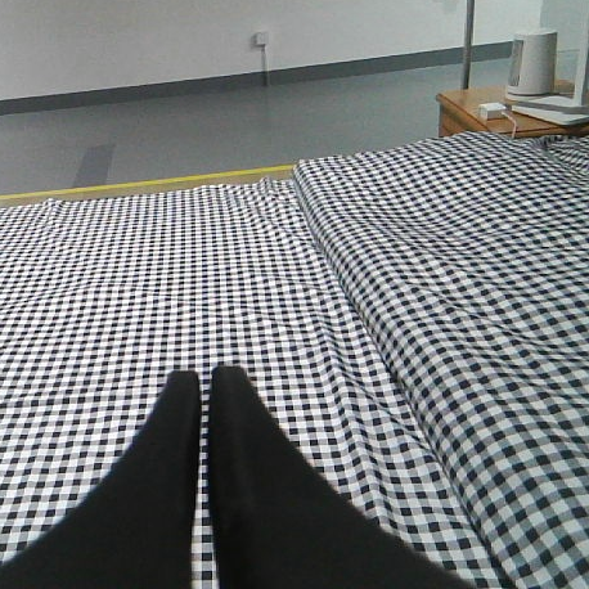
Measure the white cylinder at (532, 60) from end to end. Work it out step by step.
Real span: about 17.3 cm
Opposite edges: (530, 94), (534, 30)
Span in pixels = sqrt((534 - 530)^2 + (94 - 30)^2) = 64 px
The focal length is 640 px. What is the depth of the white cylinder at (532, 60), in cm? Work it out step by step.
Distance = focal length * real span / span in pixels = 640 * 17.3 / 64 = 173.0 cm
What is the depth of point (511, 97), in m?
1.837
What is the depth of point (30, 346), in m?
0.969
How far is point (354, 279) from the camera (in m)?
0.970
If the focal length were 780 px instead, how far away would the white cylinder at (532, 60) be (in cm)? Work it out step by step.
Distance = focal length * real span / span in pixels = 780 * 17.3 / 64 = 210.8 cm
